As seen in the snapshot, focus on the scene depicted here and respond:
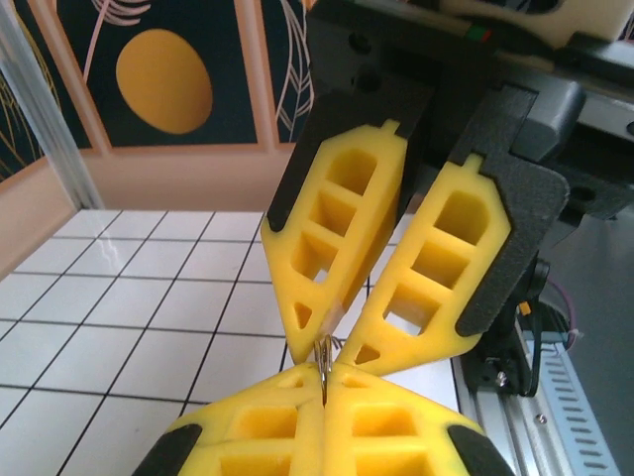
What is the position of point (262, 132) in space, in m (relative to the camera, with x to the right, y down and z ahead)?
(-0.099, -0.201, 0.732)

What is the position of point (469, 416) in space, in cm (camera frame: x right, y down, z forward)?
(16.0, 18.3, 40.3)

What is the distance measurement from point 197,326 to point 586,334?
0.495m

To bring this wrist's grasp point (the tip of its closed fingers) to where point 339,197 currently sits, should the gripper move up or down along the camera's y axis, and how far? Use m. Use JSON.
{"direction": "up", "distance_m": 0.045}

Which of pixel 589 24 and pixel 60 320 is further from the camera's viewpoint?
pixel 60 320

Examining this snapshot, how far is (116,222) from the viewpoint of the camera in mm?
762

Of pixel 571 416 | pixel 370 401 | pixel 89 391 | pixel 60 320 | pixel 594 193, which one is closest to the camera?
pixel 370 401

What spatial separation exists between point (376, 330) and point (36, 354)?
581 mm

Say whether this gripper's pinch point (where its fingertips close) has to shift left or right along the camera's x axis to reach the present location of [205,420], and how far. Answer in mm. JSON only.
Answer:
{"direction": "left", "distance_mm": 20}

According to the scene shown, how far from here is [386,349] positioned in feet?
0.303

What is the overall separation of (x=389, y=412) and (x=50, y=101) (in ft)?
2.926

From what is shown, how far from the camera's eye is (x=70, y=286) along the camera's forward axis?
61.8 cm

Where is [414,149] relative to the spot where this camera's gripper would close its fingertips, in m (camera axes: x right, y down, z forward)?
(0.026, -0.059, 0.013)

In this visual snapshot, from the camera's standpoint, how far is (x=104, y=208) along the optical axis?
34.70 inches

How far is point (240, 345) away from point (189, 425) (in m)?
0.455

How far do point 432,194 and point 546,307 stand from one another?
51.1cm

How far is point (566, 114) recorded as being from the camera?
85 mm

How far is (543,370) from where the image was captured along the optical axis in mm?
440

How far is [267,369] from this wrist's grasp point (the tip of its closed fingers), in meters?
0.399

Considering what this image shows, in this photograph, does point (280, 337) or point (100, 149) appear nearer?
point (280, 337)

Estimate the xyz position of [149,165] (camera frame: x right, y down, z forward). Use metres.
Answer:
(-0.342, -0.154, 0.803)

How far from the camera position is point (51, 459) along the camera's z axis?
1.312 feet

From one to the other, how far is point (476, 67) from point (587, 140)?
0.042 meters

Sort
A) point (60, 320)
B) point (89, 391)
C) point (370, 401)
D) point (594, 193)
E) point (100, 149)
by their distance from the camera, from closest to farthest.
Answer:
point (370, 401) → point (594, 193) → point (89, 391) → point (60, 320) → point (100, 149)

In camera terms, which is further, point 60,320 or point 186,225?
point 186,225

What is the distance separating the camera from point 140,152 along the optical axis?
0.789 meters

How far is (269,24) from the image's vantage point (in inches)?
24.47
